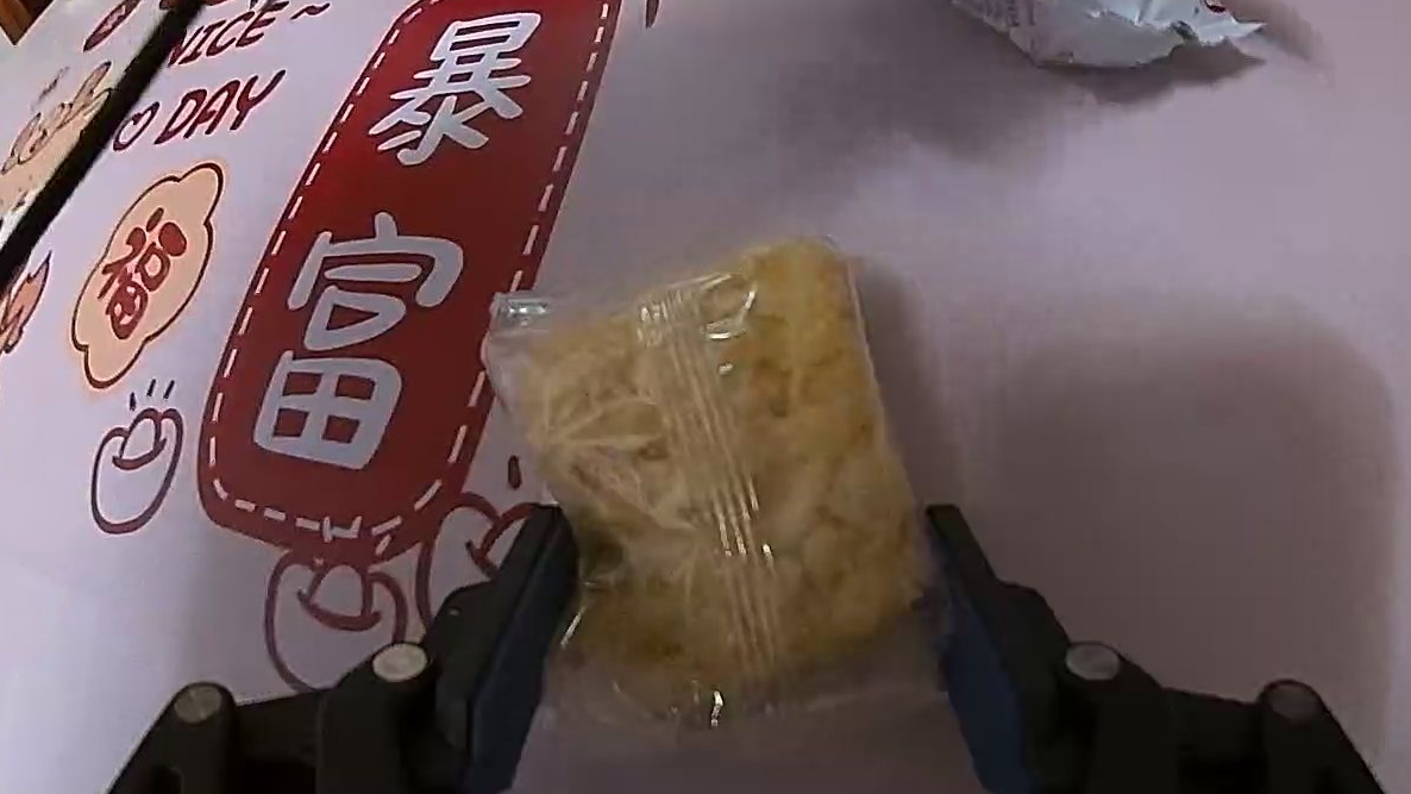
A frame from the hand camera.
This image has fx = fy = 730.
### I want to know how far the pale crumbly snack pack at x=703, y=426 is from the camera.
I'd say 10.5 cm.

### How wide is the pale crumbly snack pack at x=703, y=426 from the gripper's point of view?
Somewhere near 5.1 cm.

